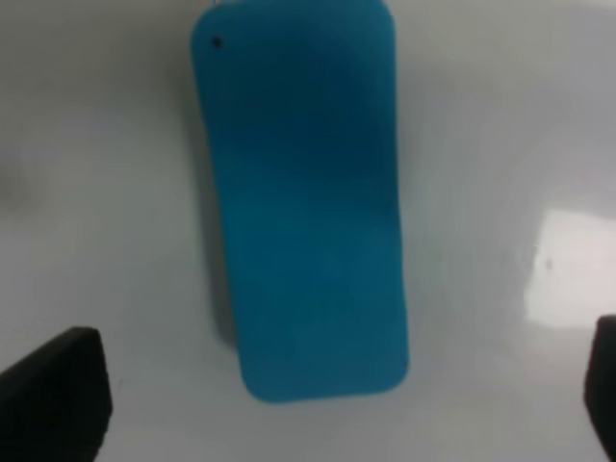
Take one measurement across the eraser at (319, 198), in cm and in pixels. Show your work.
Actual span ~ 4.8 cm
Endpoints: (219, 202), (398, 195)
Apparent span = sqrt((398 - 219)**2 + (202 - 195)**2) = 179 px
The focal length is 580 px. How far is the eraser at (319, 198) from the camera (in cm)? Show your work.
Distance from the camera = focal length * actual span / apparent span = 580 * 4.8 / 179 = 15.6 cm
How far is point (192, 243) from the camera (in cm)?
16.4
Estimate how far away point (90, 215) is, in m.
0.159
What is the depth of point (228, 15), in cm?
13.9
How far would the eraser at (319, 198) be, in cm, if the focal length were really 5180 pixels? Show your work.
Distance from the camera = focal length * actual span / apparent span = 5180 * 4.8 / 179 = 138.9 cm
